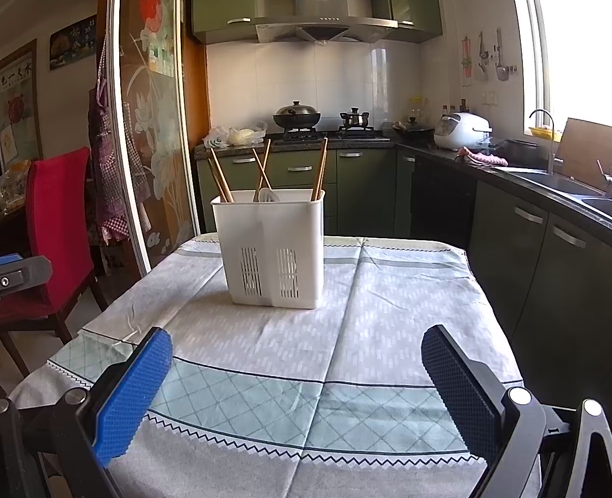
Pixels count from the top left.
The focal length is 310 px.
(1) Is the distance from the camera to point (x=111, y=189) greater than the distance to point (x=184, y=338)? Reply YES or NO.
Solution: YES
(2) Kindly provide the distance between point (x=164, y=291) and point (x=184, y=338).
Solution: Approx. 0.141 m
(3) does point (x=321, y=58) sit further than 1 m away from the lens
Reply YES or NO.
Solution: YES
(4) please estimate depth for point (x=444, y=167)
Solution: Approx. 1.271 m
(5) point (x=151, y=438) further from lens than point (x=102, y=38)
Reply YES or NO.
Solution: NO
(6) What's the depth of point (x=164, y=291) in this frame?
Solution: Approx. 0.483 m
